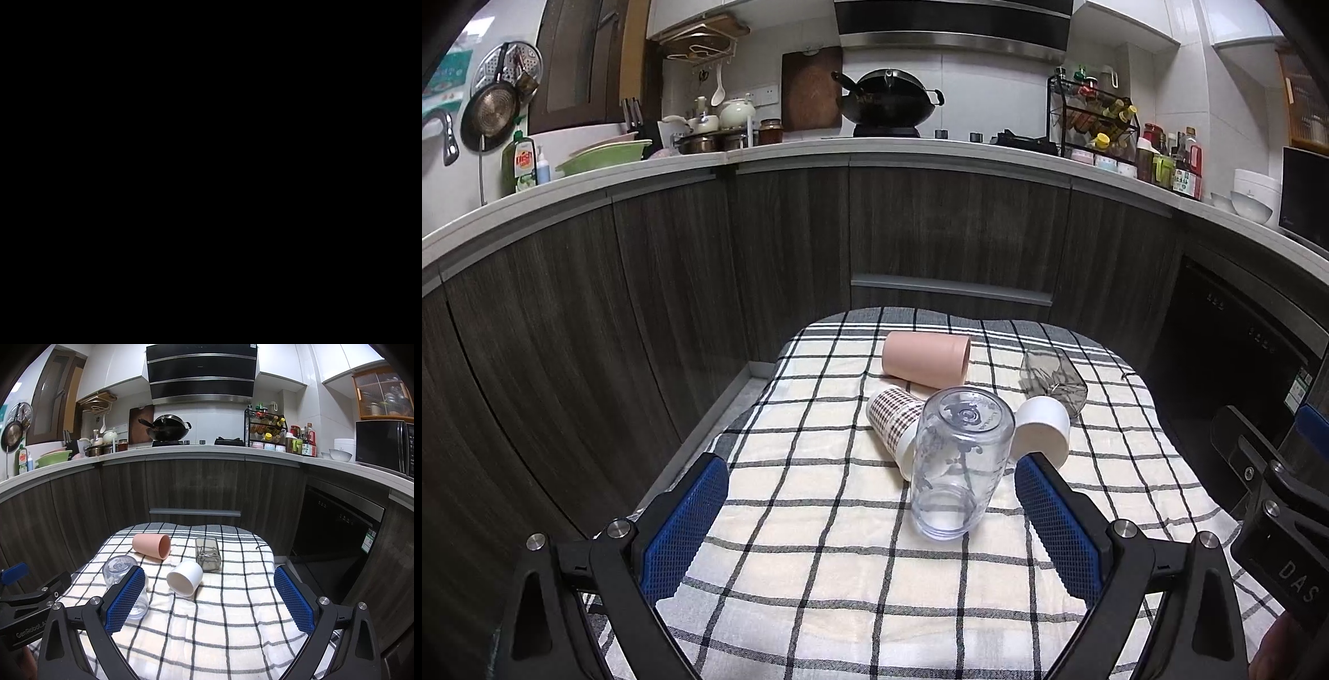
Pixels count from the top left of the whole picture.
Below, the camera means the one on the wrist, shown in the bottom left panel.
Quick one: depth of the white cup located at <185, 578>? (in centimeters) Approx. 30.6 centimeters
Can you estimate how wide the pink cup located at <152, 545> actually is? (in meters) Approx. 0.068 meters
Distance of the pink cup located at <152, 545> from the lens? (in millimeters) Approx. 420 millimeters
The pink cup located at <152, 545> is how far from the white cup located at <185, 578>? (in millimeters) Approx. 164 millimeters
